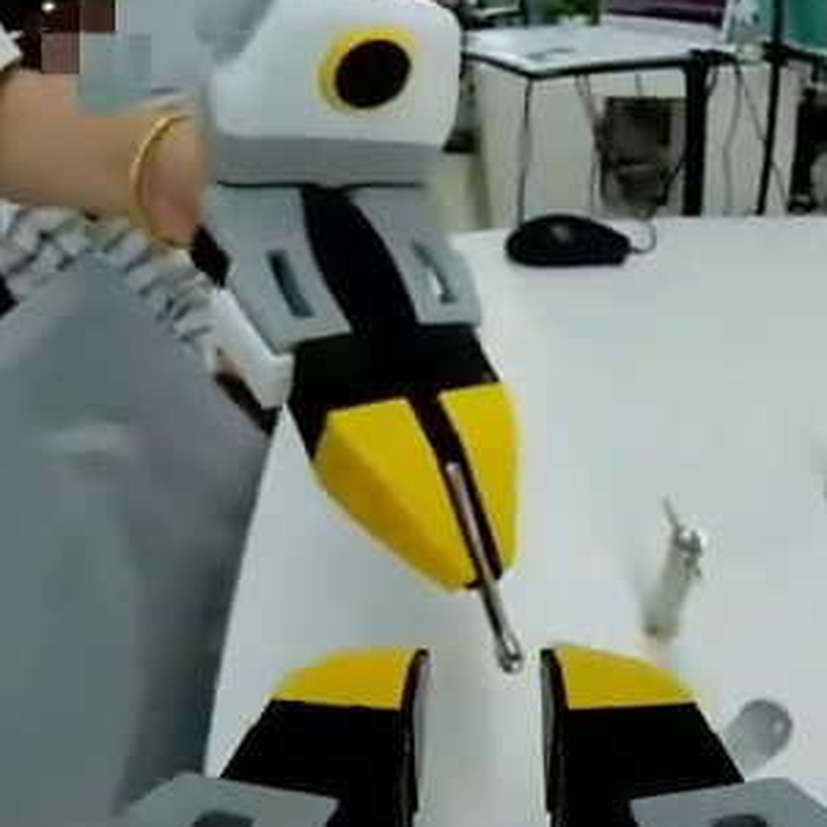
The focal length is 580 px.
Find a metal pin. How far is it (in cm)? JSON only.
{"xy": [457, 490], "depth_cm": 12.9}
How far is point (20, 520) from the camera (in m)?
0.197
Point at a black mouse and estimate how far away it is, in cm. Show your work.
Pixel: (550, 243)
Opposite edges: (506, 240), (627, 240)
Size in pixels = 627 - 506 = 121 px
Actual size ≈ 10.7 cm
Distance = focal length × actual size / size in pixels = 580 × 10.7 / 121 = 51.3 cm
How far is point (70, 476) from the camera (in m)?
0.229
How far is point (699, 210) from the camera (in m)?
0.852
